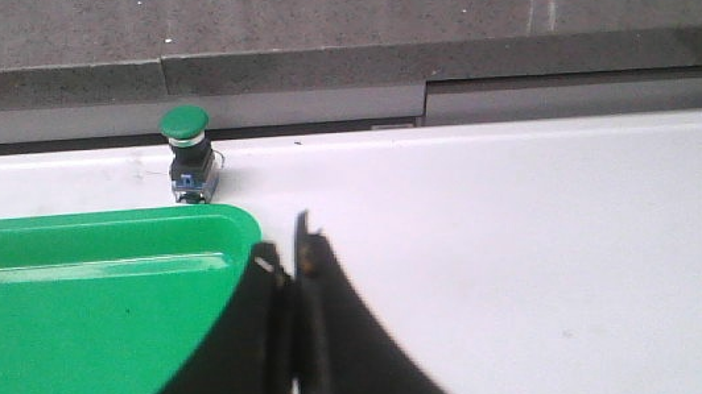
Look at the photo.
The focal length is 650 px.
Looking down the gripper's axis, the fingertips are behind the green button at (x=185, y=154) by 14 in.
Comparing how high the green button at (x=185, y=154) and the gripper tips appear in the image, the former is higher.
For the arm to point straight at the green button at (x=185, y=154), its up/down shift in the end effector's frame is 5 in down.
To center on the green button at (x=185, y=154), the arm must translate left.
